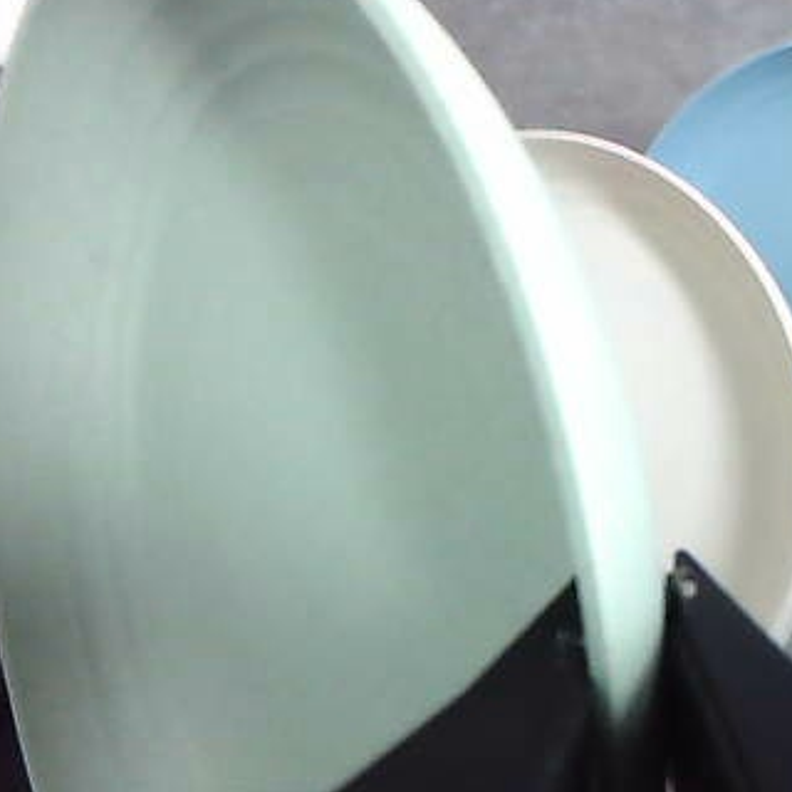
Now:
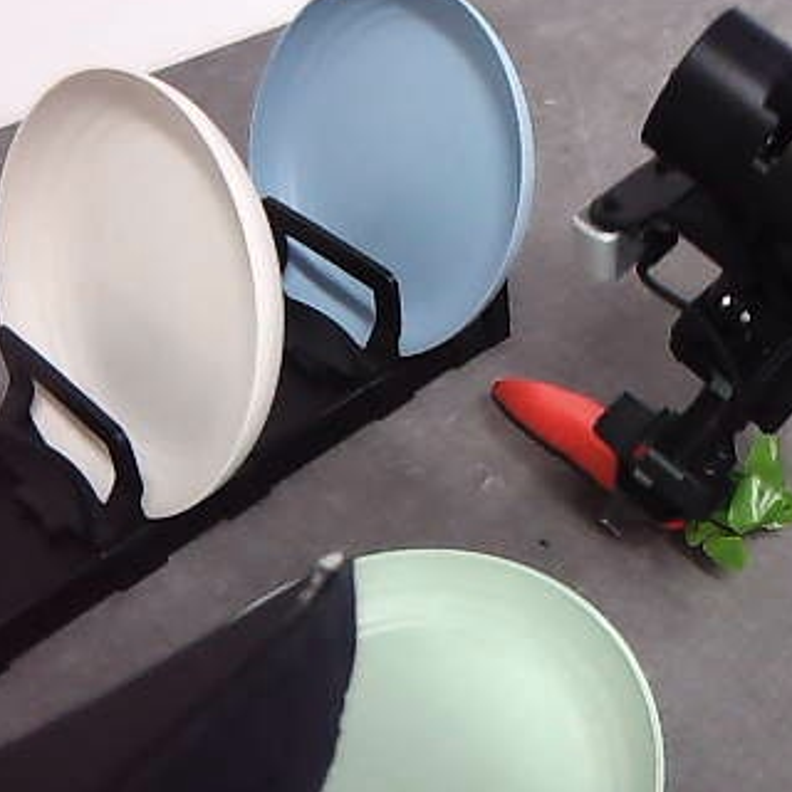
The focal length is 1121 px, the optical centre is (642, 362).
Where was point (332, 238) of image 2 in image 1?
hidden
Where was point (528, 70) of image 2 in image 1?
out of view
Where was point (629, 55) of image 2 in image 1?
out of view
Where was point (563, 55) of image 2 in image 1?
out of view
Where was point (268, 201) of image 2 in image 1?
hidden
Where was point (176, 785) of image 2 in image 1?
on the gripper
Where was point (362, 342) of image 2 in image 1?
hidden
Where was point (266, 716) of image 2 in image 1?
on the gripper
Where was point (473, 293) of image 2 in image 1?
out of view
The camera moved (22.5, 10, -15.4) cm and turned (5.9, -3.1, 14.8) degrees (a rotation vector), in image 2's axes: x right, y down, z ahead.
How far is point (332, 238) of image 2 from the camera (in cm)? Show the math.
In image 1: hidden, so can't triangulate
Estimated depth ≈ 58.1 cm
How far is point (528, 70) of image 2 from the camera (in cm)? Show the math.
In image 1: out of view, so can't triangulate
Estimated depth ≈ 85.6 cm
